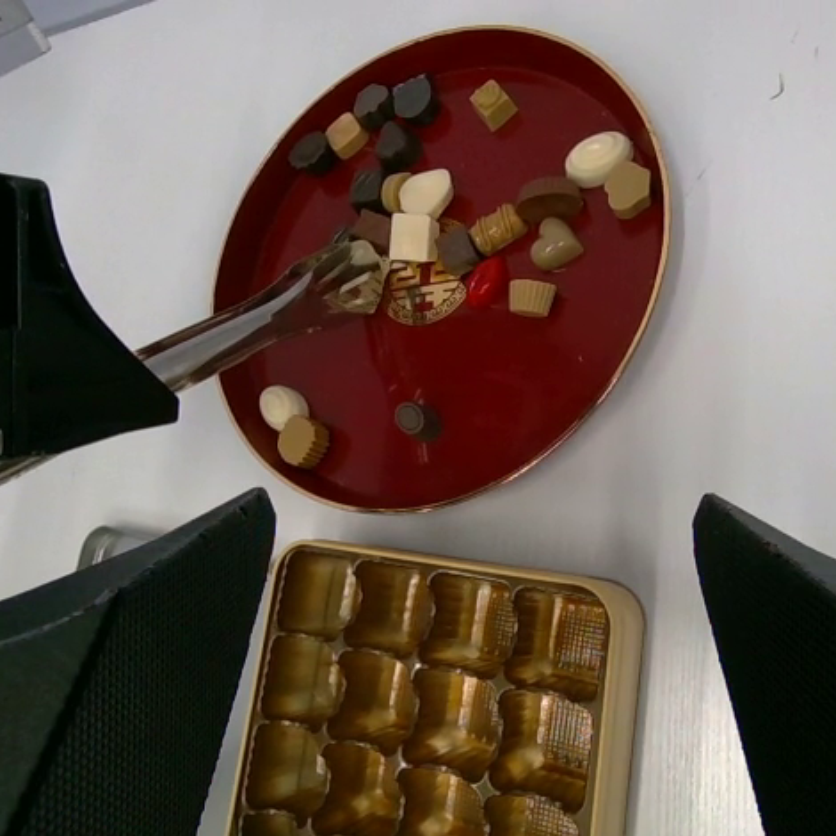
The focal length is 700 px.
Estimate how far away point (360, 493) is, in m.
0.407
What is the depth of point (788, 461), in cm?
32.0
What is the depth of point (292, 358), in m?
0.455
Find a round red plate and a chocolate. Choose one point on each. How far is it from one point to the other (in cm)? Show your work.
Round red plate: pixel (509, 383), depth ≈ 38.5 cm
Chocolate: pixel (426, 191), depth ≈ 41.4 cm
Offset in the image plane ≈ 12.6 cm
Depth offset = 41.4 - 38.5 = 2.9 cm
Distance = √(offset in the image plane² + depth offset²) = √(12.6² + 2.9²) = 12.9 cm
